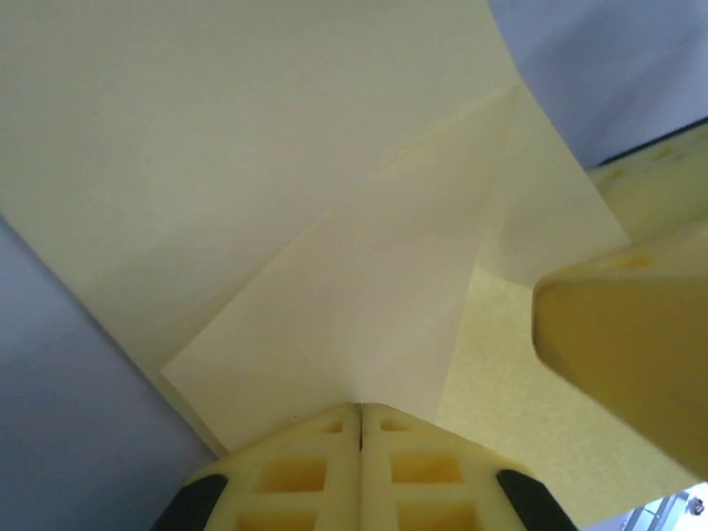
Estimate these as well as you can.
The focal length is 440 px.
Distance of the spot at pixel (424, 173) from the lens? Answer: 4 inches
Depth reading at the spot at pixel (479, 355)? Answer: 4 inches
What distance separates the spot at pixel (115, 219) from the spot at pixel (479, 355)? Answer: 3 inches
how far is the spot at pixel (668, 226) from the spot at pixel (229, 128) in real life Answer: 4 inches
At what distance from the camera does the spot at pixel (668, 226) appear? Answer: 4 inches
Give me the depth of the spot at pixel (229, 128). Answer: 3 inches
